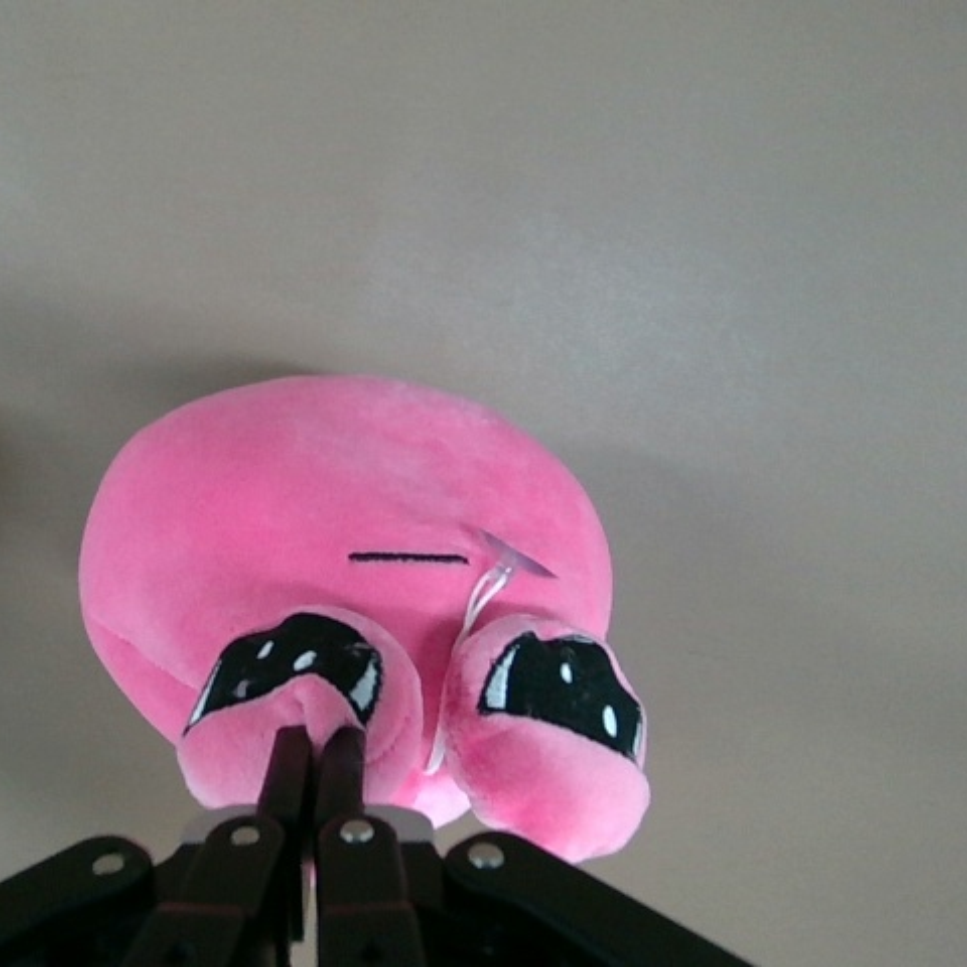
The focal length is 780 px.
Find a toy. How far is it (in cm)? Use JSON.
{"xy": [319, 553], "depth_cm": 21.3}
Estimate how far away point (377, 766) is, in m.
0.16
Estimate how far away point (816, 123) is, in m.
0.39
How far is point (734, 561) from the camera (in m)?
0.44
